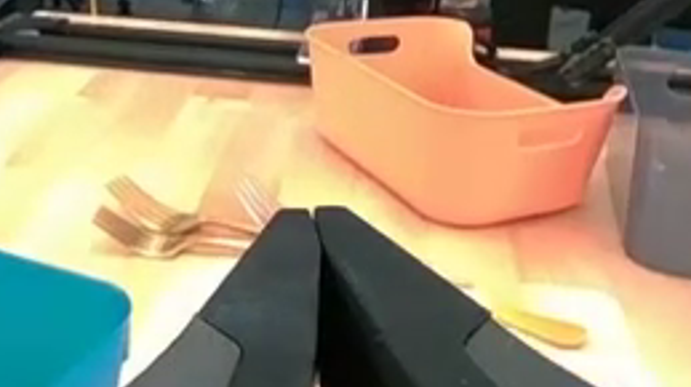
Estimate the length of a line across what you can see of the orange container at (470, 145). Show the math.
True span ≈ 19.0 cm
Edge pixels: (314, 63), (586, 180)
Span in pixels = sqrt((586 - 314)^2 + (180 - 63)^2) = 296 px
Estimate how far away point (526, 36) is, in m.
1.097
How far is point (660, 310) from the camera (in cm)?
44.1
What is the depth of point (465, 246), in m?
0.499
